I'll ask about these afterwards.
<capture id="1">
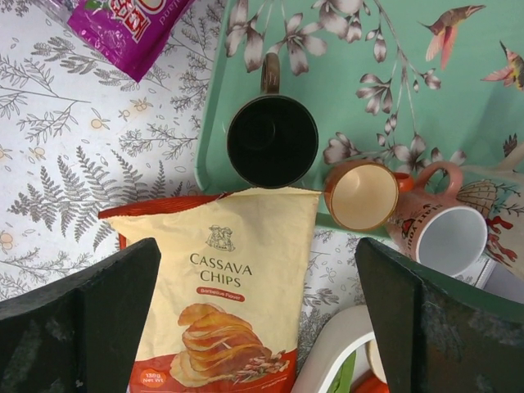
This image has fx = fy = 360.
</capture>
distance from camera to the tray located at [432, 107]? Approximately 14.1 inches.
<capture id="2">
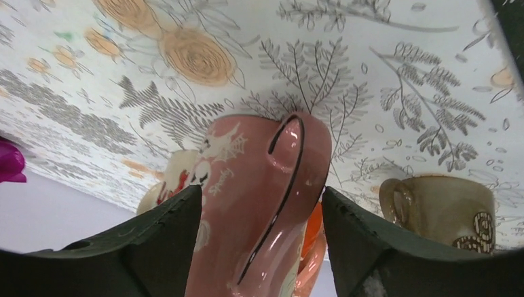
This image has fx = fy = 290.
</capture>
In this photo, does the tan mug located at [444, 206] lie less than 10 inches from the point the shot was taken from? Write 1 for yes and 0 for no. 1
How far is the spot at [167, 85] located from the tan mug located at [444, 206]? roughly 7.4 inches
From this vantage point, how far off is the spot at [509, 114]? Looks like 5.1 inches.
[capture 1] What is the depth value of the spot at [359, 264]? Approximately 5.8 inches.
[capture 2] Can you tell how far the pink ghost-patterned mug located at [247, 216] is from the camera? Estimated at 6.0 inches.
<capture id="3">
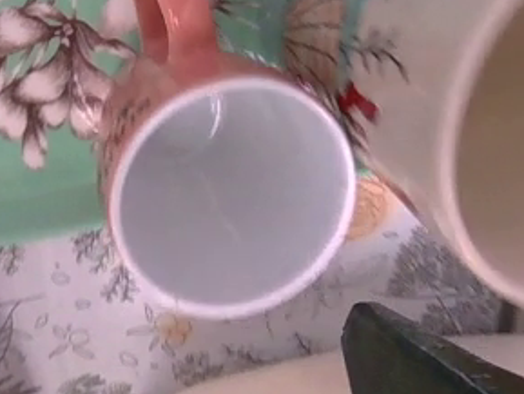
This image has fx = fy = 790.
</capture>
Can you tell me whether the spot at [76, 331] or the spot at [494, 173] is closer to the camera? The spot at [494, 173].
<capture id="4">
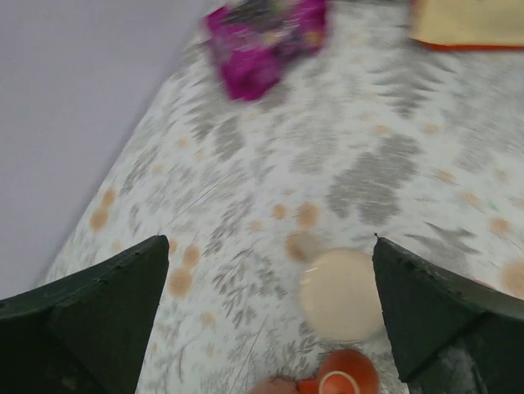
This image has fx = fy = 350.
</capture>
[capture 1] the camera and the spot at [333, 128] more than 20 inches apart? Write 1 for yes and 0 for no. 0
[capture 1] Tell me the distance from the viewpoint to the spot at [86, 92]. I'd estimate 11.9 inches.
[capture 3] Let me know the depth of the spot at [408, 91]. The spot at [408, 91] sits about 6.8 inches away.
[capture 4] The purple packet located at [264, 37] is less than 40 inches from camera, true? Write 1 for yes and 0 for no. 1
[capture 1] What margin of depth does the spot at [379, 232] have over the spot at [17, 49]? Depth difference is 4.0 inches.
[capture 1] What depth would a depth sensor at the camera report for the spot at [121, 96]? Looks like 12.2 inches.
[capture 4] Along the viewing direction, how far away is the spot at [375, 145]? I'd estimate 17.1 inches.
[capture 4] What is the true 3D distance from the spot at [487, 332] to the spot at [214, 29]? approx 20.6 inches
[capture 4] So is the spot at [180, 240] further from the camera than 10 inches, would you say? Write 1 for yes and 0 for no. 1
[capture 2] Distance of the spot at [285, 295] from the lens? Its depth is about 6.3 inches.
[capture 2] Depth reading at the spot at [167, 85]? Looks like 7.2 inches.
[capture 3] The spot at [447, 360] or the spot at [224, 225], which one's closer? Going with the spot at [447, 360].
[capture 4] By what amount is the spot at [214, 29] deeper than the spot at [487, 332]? That's about 17.2 inches.
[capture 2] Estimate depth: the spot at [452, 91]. Close to 5.0 inches.
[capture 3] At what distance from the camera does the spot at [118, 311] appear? Its depth is about 12.5 inches.
